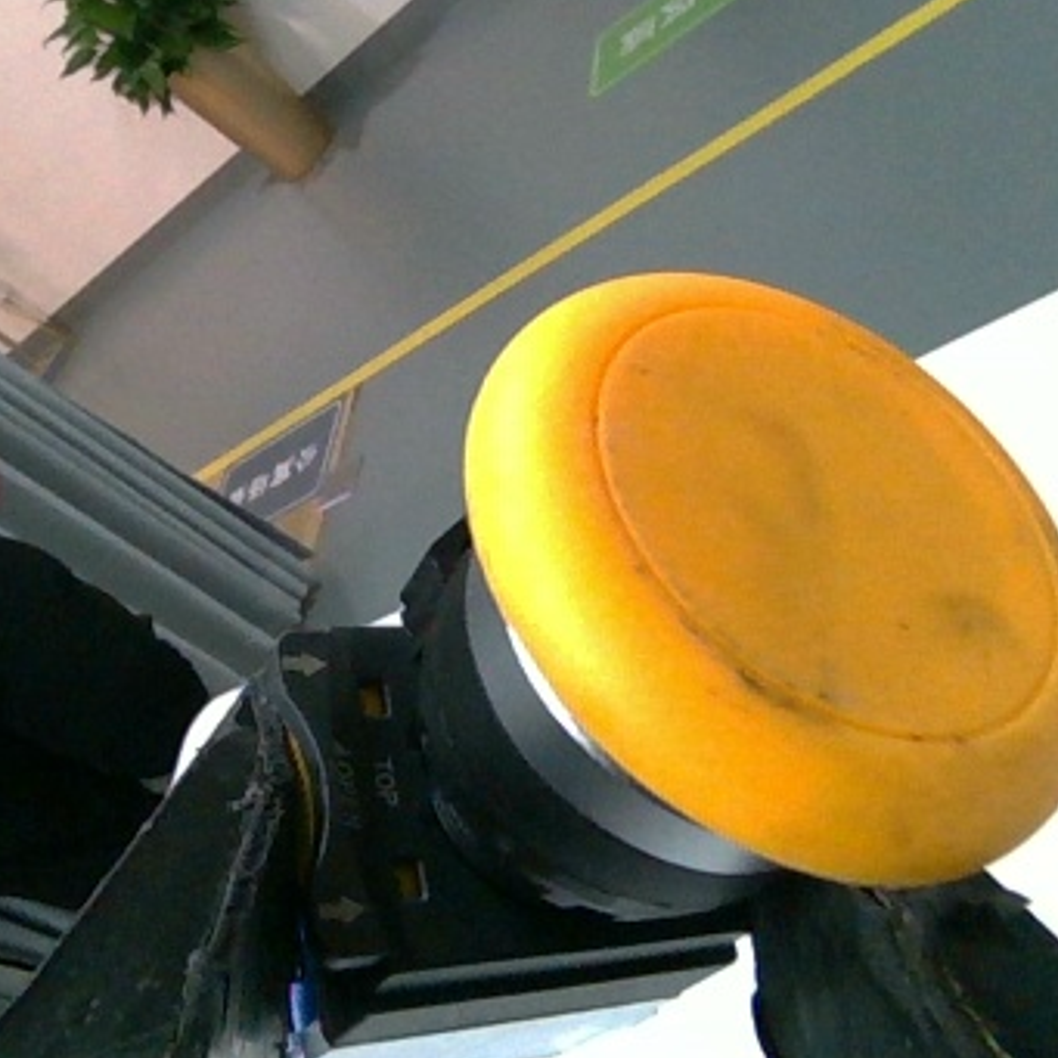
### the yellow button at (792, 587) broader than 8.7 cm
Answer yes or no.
No.

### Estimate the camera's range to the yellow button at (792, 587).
Approximately 67 mm.

